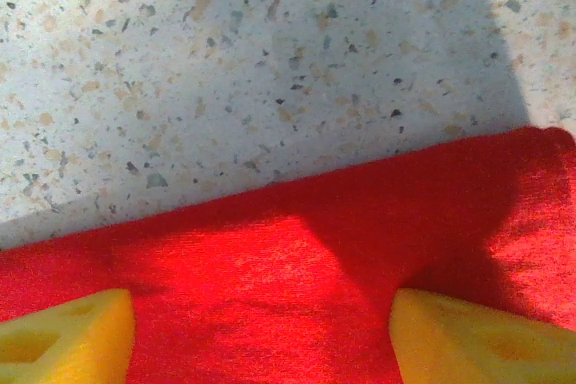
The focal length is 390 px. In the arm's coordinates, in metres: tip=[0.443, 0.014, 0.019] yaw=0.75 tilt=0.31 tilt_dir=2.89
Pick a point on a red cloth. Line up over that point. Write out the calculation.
Red cloth: pixel (263, 289)
Spot straight below the gripper: (265, 302)
Offset right in the picture: about -0.001 m
Offset up in the picture: about 0.004 m
Picture right, in the arm's axes = (cos(yaw), sin(yaw)) = (cos(0.75), sin(0.75)) = (0.732, 0.682)
Picture up, in the arm's axes = (-sin(yaw), cos(yaw)) = (-0.682, 0.732)
Move = offset right * picture right + offset up * picture up = -0.001 * (0.732, 0.682) + 0.004 * (-0.682, 0.732) = (-0.003, 0.002) m
Goal = tip + move = (0.443, 0.014) + (-0.003, 0.002) = (0.440, 0.016) m
Length of the move = sqrt((-0.003)^2 + 0.002^2) = 0.004 m
Lined up before moving (within 0.02 m)? 0.004 < 0.02, so yes
